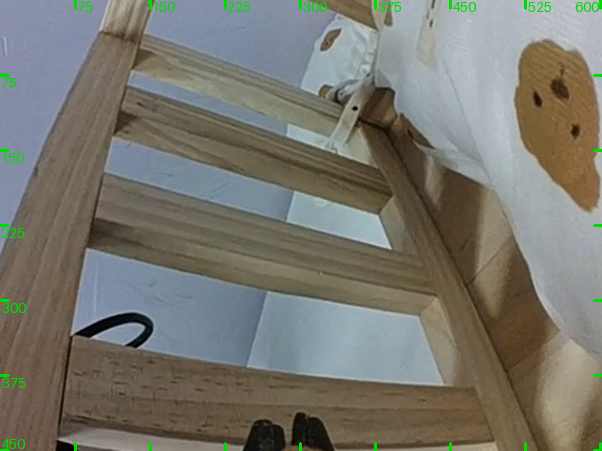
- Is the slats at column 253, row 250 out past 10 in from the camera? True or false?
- False.
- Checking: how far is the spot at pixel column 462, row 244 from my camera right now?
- Looks like 9 in.
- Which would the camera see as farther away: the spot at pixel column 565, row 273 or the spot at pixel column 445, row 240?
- It would be the spot at pixel column 445, row 240.
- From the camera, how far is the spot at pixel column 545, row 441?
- 6 in, roughly.
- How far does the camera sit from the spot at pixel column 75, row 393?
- Somewhere near 4 in.
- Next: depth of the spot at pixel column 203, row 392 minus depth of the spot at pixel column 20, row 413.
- Estimated 1 in.
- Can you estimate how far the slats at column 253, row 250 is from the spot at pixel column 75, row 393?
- It comes to 3 in.
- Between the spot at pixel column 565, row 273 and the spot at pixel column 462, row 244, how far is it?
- 5 in or so.
